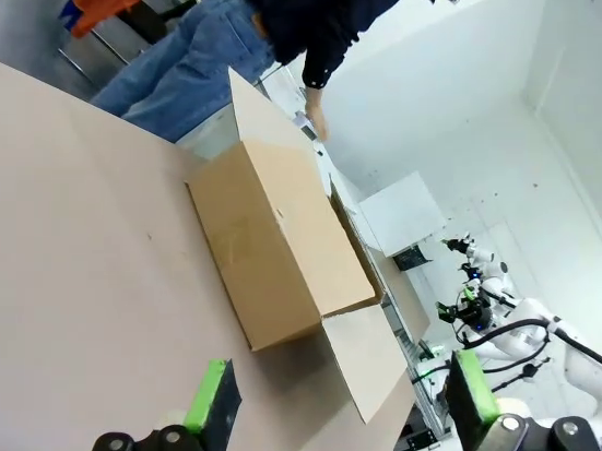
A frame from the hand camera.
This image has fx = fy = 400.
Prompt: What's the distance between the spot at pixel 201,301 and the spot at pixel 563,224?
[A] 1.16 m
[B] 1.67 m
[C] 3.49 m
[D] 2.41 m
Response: [C] 3.49 m

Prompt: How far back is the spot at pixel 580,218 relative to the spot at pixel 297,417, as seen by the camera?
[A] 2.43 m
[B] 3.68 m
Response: [A] 2.43 m

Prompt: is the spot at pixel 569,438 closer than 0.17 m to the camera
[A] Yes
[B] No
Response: [A] Yes

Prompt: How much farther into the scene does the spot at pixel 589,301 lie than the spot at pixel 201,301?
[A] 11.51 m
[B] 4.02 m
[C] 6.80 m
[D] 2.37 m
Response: [D] 2.37 m

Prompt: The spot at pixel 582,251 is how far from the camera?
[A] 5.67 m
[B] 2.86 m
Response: [B] 2.86 m

